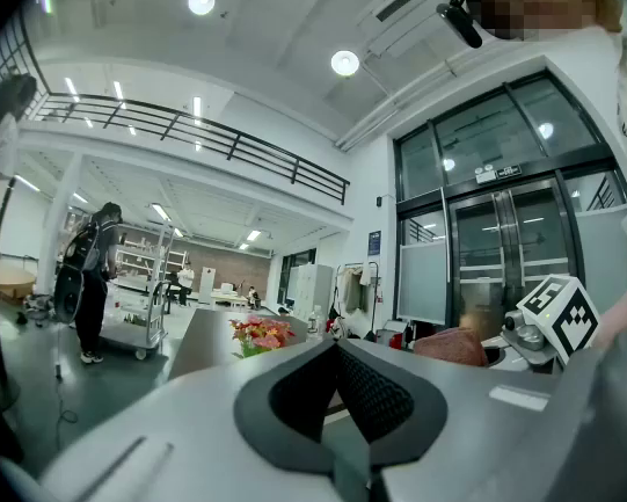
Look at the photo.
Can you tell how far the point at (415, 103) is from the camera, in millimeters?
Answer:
roughly 2632 mm
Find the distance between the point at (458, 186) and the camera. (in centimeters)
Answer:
roughly 205.4 cm
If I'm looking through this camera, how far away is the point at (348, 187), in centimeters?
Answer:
roughly 420.5 cm
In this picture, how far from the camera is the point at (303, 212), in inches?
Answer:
roughly 129.4 in
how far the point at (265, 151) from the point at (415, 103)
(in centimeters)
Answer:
roughly 324.2 cm
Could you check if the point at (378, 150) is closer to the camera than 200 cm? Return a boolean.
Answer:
false
